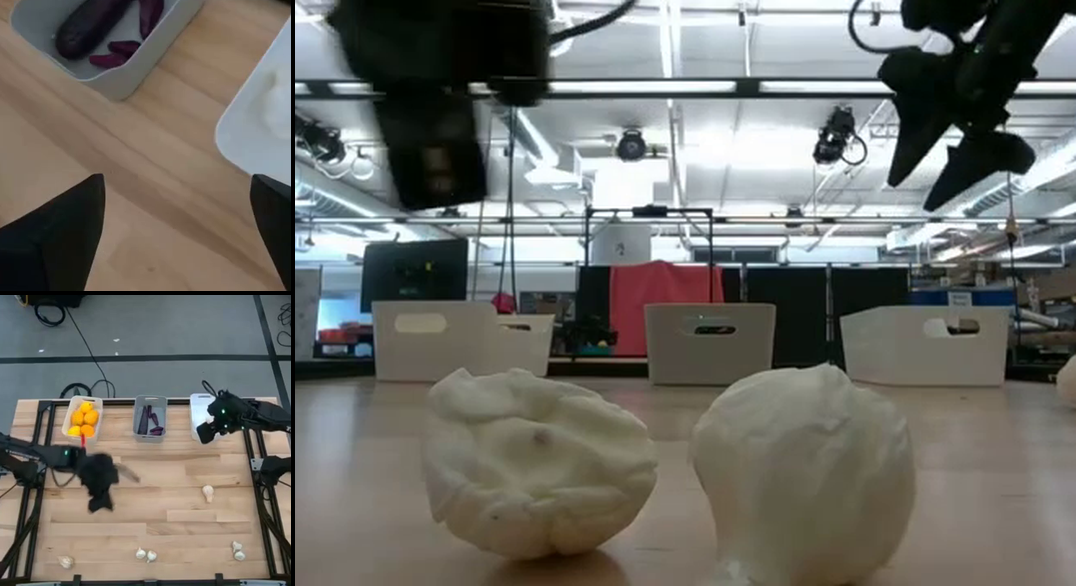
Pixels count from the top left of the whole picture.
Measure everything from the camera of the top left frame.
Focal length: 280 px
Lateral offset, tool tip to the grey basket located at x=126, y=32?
Left by 0.046 m
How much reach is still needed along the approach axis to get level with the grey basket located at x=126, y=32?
Approx. 0.268 m
